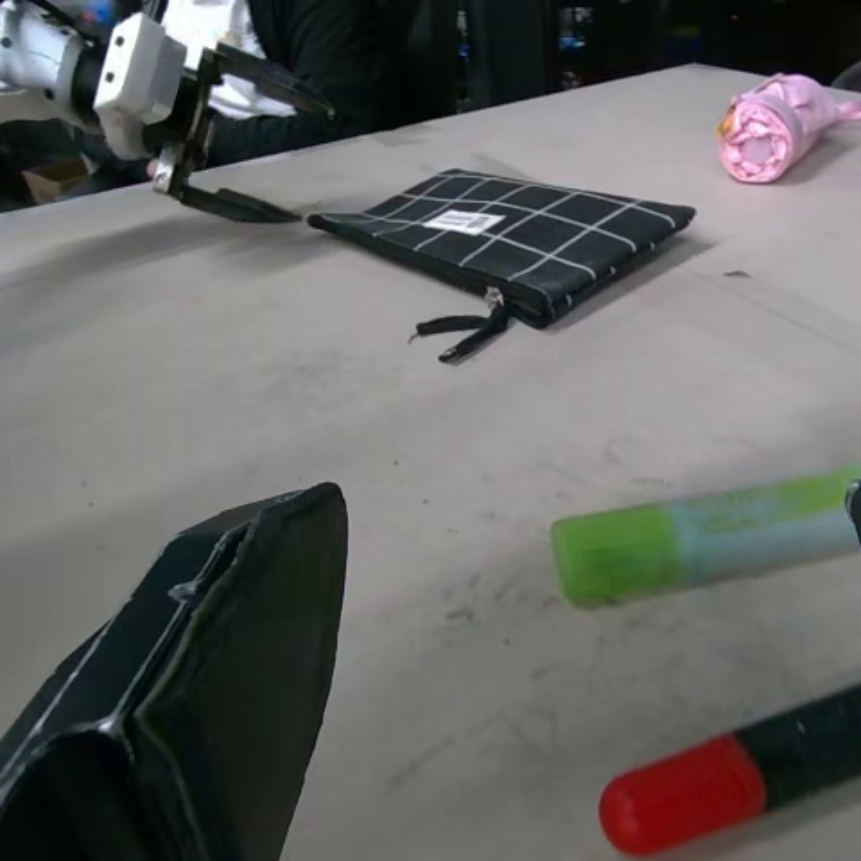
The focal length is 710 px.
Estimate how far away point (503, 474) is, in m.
0.259
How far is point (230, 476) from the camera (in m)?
0.272
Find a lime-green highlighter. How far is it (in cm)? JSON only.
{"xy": [641, 551], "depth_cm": 20.7}
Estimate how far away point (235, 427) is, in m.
0.299
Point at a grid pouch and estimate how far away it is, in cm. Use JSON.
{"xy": [530, 246], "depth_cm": 37.5}
